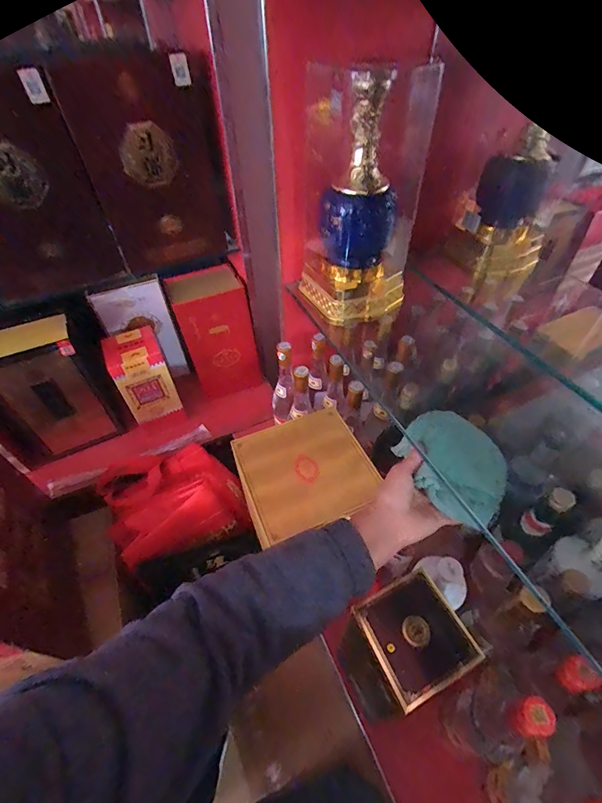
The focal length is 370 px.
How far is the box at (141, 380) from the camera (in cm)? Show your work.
Opposite edges: (123, 332), (157, 419)
Actual size ≈ 22.0 cm
Size in the image = √((157 − 123)² + (419 − 332)²) = 93 px
Depth = focal length × actual size ÷ size in the image = 370 × 22.0 ÷ 93 = 87.5 cm
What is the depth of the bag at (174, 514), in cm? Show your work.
Opposite edges: (111, 532), (241, 487)
Actual size ≈ 30.5 cm
Size in the image = √((241 − 111)² + (532 − 487)²) = 138 px
Depth = focal length × actual size ÷ size in the image = 370 × 30.5 ÷ 138 = 81.8 cm
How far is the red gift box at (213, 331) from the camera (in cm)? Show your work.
Opposite edges: (199, 270), (239, 391)
Actual size ≈ 32.5 cm
Size in the image = √((239 − 199)² + (391 − 270)²) = 127 px
Depth = focal length × actual size ÷ size in the image = 370 × 32.5 ÷ 127 = 94.7 cm
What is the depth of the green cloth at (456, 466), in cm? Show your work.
Opposite edges: (411, 422), (499, 511)
Actual size ≈ 14.6 cm
Size in the image = √((499 − 411)² + (511 − 422)²) = 125 px
Depth = focal length × actual size ÷ size in the image = 370 × 14.6 ÷ 125 = 43.2 cm
